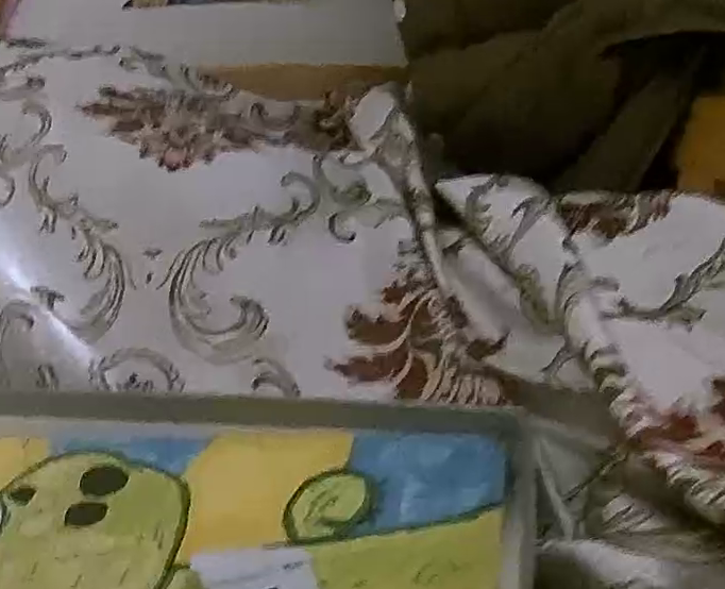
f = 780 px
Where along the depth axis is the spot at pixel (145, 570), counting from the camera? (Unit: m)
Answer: 0.286 m
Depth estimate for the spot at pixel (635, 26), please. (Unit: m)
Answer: 0.454 m
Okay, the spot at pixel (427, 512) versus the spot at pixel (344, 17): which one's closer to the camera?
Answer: The spot at pixel (427, 512)
